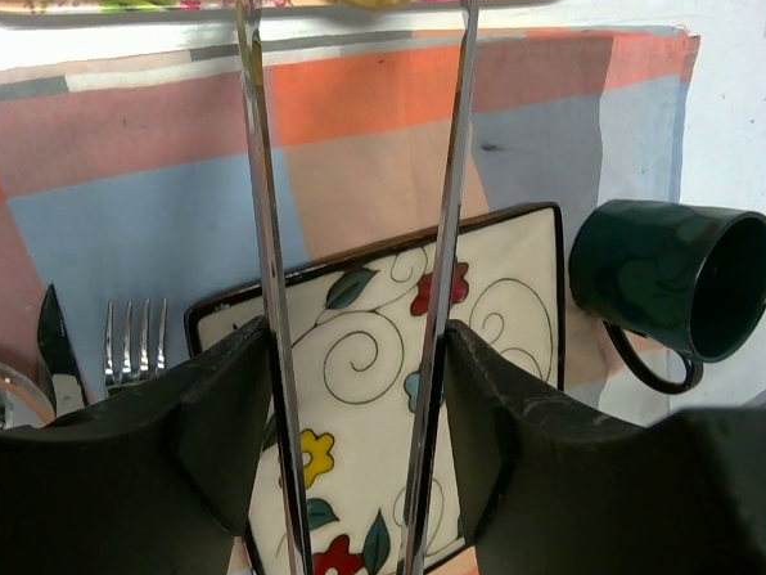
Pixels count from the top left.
Query: Someone directly in front of the camera, looking back at it, wants to face the mug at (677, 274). Should they turn left or right?
Options: right | left
Result: left
Query: If air were blown at the mug from the photo's middle outward, which way would the mug be pushed, right or left?
Options: left | right
Result: right
